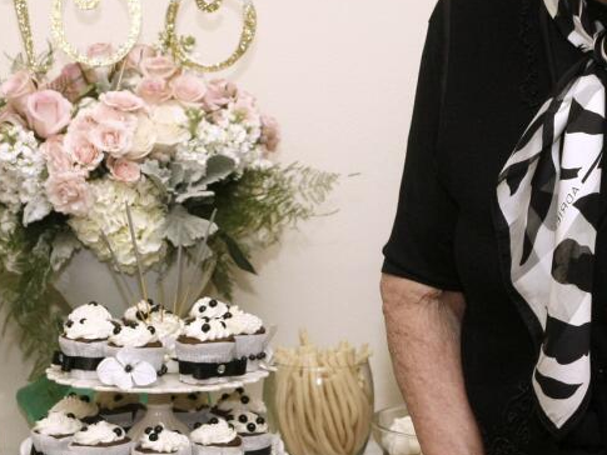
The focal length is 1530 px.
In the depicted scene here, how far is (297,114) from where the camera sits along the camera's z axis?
87.1 inches

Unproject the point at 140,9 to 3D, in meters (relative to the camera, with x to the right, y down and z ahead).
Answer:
(-0.22, -0.30, 2.11)

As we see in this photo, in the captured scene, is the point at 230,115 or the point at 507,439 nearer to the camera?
the point at 507,439

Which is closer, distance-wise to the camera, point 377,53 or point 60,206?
point 60,206

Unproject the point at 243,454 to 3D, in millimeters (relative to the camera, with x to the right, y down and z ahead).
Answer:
(-67, 256, 1744)

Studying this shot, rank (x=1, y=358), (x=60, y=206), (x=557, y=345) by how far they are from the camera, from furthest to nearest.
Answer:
(x=1, y=358) > (x=60, y=206) > (x=557, y=345)

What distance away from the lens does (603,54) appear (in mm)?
1399

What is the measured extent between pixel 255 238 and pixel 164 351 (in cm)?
46

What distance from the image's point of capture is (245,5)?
2.17 m

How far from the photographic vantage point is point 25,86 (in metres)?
1.89

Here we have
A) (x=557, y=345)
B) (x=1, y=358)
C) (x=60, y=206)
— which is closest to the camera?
(x=557, y=345)

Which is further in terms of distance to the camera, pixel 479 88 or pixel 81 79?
pixel 81 79

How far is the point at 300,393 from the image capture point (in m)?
1.94

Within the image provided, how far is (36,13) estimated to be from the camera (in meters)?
2.15

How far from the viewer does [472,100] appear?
1.47 meters

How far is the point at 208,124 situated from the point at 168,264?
0.18m

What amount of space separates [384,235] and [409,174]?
2.40 feet

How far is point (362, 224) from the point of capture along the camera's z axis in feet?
7.36

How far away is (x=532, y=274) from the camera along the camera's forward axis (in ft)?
4.56

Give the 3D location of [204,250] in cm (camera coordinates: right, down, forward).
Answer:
(-12, 3, 192)

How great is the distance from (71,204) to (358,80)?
55 centimetres

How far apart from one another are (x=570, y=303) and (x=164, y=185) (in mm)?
648

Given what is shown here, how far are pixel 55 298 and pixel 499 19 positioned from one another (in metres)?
0.82
